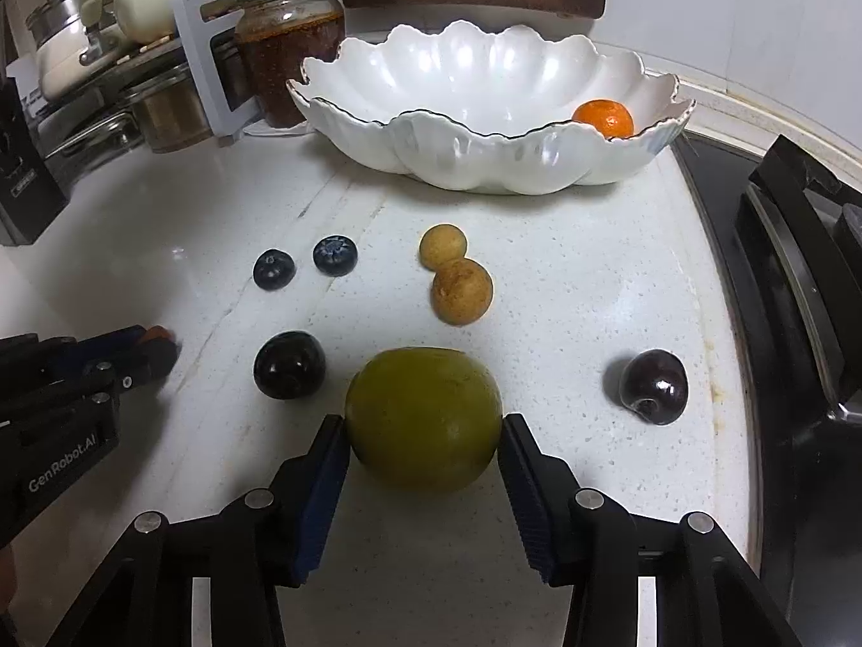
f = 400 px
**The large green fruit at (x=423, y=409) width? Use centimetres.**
About 4.3 centimetres.

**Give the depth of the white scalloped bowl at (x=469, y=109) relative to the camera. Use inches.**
The depth is 12.0 inches.

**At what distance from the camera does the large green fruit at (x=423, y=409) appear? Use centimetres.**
Depth: 9.9 centimetres.

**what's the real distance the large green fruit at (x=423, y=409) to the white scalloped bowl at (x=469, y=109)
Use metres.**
It's about 0.292 metres.

